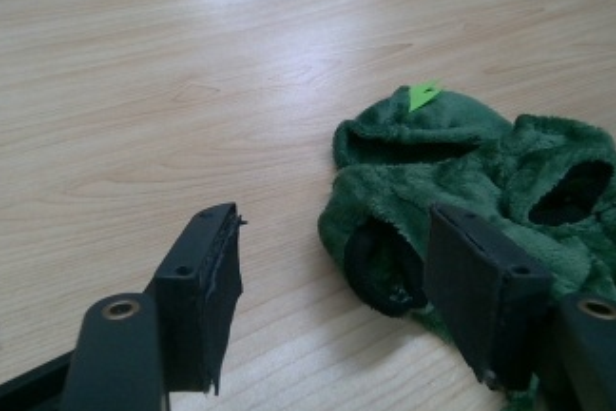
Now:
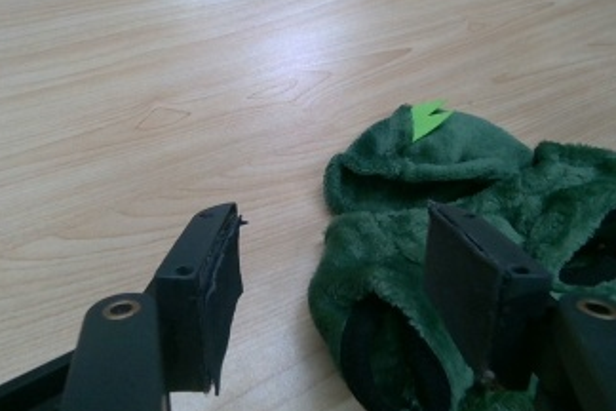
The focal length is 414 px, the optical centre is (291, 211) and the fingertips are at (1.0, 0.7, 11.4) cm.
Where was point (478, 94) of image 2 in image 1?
[470, 82]
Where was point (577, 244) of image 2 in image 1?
[543, 190]
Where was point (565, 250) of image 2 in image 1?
[533, 195]
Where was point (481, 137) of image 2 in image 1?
[468, 111]
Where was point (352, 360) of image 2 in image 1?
[353, 261]
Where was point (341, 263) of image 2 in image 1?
[345, 202]
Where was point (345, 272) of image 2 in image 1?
[349, 205]
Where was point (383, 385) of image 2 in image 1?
[377, 279]
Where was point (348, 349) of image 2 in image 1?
[350, 255]
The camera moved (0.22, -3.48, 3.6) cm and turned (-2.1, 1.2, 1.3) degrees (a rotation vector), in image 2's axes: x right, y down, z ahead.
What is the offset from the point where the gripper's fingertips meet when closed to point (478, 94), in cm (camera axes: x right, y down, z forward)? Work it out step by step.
Match in image 1: (470, 82)
Lens distortion: small
With the camera's turn undone = (470, 82) rotated by (2.1, -1.2, -1.3) degrees = (459, 62)
Shift in y = 62 - 94 = -32 px
Pixels from centre = 62 - 211 = -149 px
Depth = (focal length * move down - pixels from centre * move ahead) / shift = (414 * (-3.48) - (-149) * 3.6) / (-32) = (-1440.72 - (-536.4)) / (-32) = -904.32 / (-32) = 28.3 cm
Right of the camera = (x - centre x) * depth / focal length = (478 - 291) * 28.3 / 414 = 12.8 cm
Down from the camera = (y - centre y) * depth / focal length = (94 - 211) * 28.3 / 414 = -8.0 cm
From the fingertips = (right, down, depth) - fingertips = (12.8, -8.0, 28.3) - (1.0, 0.7, 11.4) = (11.8, -8.7, 16.9) cm
Between the fingers? no
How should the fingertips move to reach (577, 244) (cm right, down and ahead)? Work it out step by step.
Match in image 1: (543, 190)
Lens distortion: small
With the camera's turn undone = (543, 190) rotated by (2.1, -1.2, -1.3) degrees = (531, 170)
Shift in y = 170 - 244 = -74 px
Pixels from centre = 170 - 211 = -41 px
Depth = (focal length * move down - pixels from centre * move ahead) / shift = (414 * (-3.48) - (-41) * 3.6) / (-74) = (-1440.72 - (-147.6)) / (-74) = -1293.12 / (-74) = 17.5 cm
Right of the camera = (x - centre x) * depth / focal length = (577 - 291) * 17.5 / 414 = 12.1 cm
Down from the camera = (y - centre y) * depth / focal length = (244 - 211) * 17.5 / 414 = 1.4 cm
From the fingertips = (right, down, depth) - fingertips = (12.1, 1.4, 17.5) - (1.0, 0.7, 11.4) = (11.1, 0.7, 6.1) cm
Between the fingers? no
